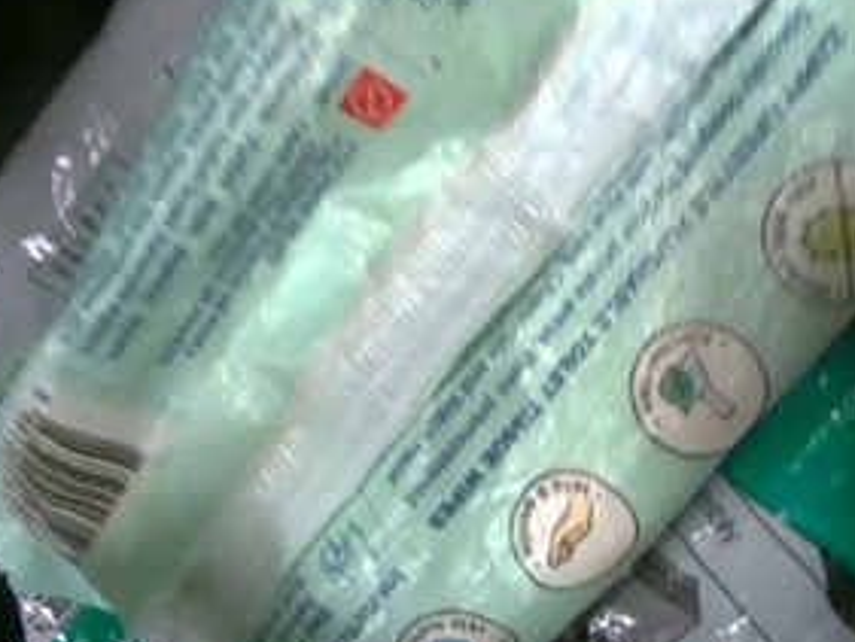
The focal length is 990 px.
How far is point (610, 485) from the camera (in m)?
0.098
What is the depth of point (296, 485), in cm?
10.4
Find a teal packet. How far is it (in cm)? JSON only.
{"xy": [594, 111], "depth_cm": 9.1}
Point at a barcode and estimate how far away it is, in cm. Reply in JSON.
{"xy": [68, 464], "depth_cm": 11.0}
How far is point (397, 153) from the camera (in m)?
0.098
